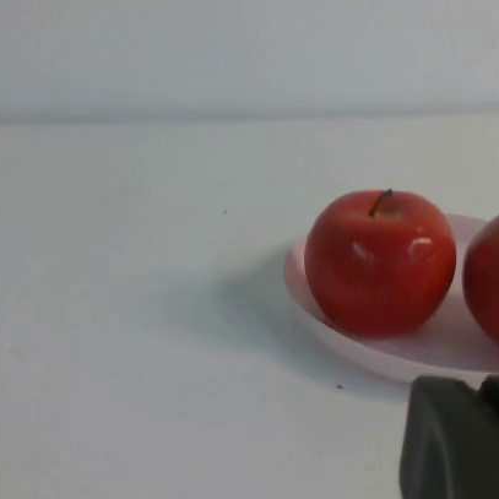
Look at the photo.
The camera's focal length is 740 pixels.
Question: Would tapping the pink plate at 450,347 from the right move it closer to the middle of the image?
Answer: Yes.

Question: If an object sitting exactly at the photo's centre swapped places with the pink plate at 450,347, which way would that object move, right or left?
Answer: Right.

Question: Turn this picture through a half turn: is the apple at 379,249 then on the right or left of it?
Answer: Left.

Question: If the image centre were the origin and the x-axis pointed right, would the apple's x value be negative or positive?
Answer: Positive.

